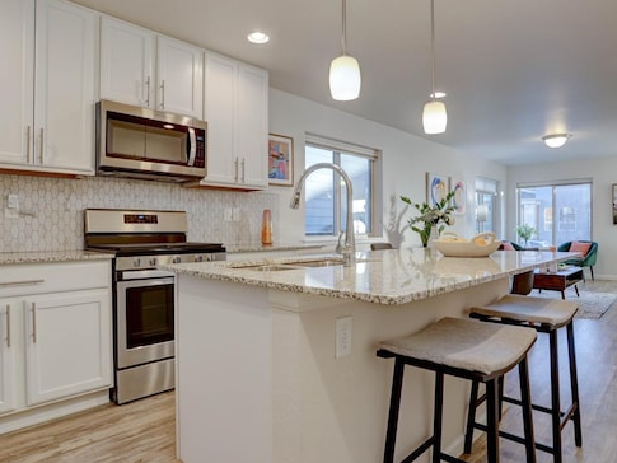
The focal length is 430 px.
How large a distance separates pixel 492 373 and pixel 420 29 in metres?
2.32

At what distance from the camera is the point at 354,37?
9.44 ft

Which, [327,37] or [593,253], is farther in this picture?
[593,253]

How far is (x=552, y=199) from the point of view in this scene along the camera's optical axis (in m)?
8.41

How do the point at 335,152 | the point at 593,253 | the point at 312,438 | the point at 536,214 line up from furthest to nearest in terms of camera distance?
the point at 536,214 → the point at 593,253 → the point at 335,152 → the point at 312,438

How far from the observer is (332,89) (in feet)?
5.89

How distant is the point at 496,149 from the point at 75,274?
6.50m

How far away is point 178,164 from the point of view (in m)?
2.92

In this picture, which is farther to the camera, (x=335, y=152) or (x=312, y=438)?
(x=335, y=152)

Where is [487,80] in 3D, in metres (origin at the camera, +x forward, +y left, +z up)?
(3.71, -1.56, 1.31)

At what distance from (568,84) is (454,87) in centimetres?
99

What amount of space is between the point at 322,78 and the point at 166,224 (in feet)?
5.84

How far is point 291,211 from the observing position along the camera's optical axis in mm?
4153

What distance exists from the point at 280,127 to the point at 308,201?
83cm

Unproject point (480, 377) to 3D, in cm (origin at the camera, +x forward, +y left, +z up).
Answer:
(120, -48, -41)

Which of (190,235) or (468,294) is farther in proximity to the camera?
(190,235)

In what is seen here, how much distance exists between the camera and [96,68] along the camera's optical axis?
8.45 ft

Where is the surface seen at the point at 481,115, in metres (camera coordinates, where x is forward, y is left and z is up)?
(4.81, -1.95, 1.31)

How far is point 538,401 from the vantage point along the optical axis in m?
2.49

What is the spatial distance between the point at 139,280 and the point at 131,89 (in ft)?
3.94

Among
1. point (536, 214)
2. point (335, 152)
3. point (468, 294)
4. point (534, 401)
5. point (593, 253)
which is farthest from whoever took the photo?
point (536, 214)

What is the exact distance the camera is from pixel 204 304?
1545 mm

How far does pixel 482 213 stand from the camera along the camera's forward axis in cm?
784
